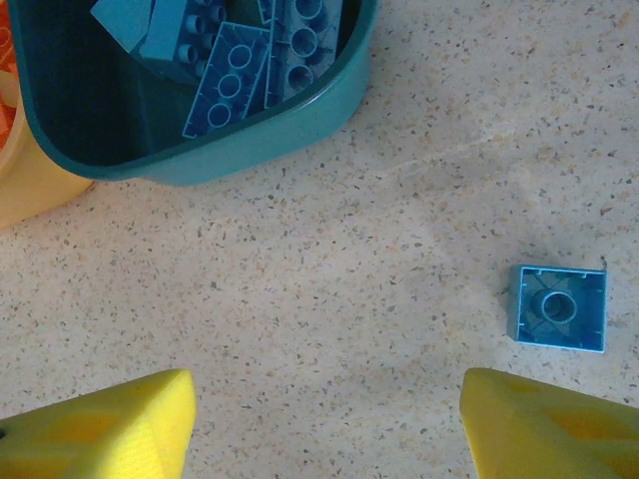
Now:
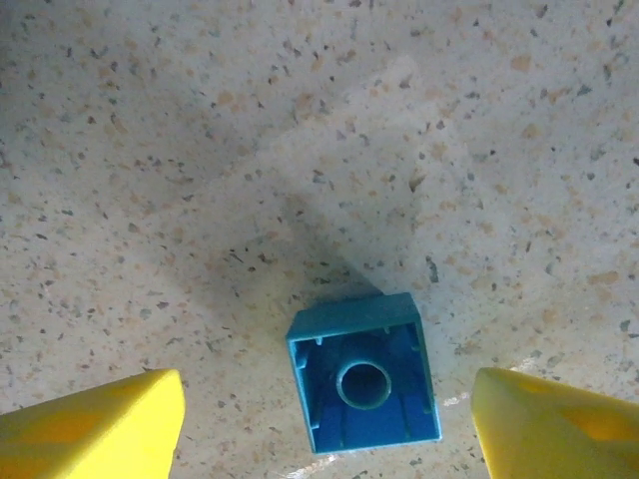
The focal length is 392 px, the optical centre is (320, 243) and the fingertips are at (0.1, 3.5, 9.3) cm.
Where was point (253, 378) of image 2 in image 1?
[462, 305]
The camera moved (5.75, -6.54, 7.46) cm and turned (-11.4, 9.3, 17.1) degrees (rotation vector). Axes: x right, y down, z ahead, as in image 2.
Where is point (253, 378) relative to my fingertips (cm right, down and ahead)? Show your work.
In image 1: (462, 305)
Lens distortion: small
Without the rotation = (462, 305) rotated by (11.4, -9.3, -17.1) degrees = (394, 193)
Parallax in y = 193 − 378 = -185 px
Pixels from centre = 193 − 243 = -50 px
Depth = (focal length × move down − pixels from centre × move ahead) / parallax = (392 × (-6.54) − (-50) × 7.46) / (-185) = (-2563.68 − (-373)) / (-185) = -2190.68 / (-185) = 11.8 cm
Right of the camera = (x − centre x) × depth / focal length = (253 − 320) × 11.8 / 392 = -2.0 cm
Down from the camera = (y − centre y) × depth / focal length = (378 − 243) × 11.8 / 392 = 4.1 cm
Offset = (right, down, depth) − fingertips = (-2.0, 4.1, 11.8) − (0.1, 3.5, 9.3) = (-2.1, 0.6, 2.5) cm
Between the fingers? no
